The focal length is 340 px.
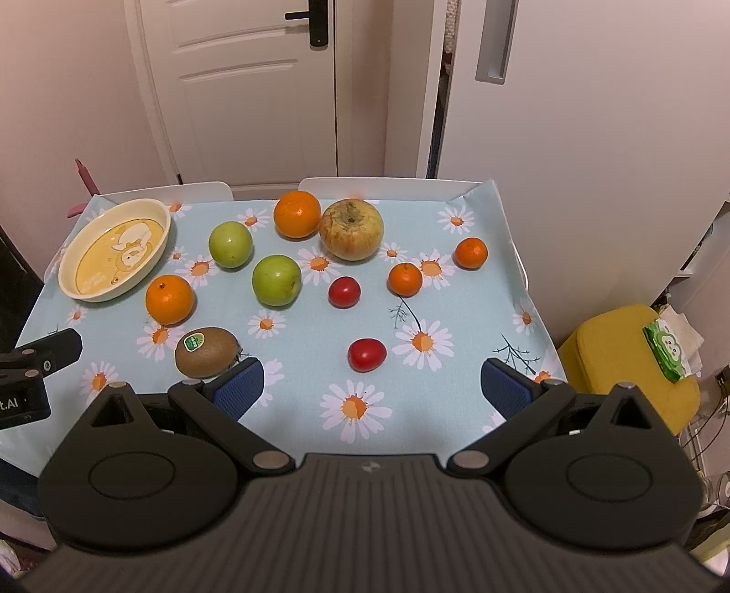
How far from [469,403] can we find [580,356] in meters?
0.58

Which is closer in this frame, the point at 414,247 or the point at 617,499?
the point at 617,499

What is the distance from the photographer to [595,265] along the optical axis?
71.7 centimetres

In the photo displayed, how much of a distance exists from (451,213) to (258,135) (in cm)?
110.1

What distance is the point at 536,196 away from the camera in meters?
0.57

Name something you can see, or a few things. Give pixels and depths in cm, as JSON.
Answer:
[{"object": "kiwi", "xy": [208, 351], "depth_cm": 28.2}, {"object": "yellow stool", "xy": [625, 361], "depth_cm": 66.1}]

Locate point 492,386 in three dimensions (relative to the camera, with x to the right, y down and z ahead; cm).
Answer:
(4.7, 4.0, 11.9)

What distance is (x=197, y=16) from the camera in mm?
843

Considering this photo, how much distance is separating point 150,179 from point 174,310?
1.27 meters

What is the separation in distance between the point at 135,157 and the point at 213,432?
1489 mm

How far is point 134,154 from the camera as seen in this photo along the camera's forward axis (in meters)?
1.08

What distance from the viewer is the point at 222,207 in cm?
47.0

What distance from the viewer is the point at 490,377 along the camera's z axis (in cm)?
12.2

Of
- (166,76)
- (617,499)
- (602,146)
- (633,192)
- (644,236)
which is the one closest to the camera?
(617,499)

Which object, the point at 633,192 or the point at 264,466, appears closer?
the point at 264,466

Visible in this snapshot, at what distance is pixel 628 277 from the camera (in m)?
0.76

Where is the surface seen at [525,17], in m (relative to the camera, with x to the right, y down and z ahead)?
(0.215, -0.364, 0.327)

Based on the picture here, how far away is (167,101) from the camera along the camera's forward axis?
108.5 centimetres
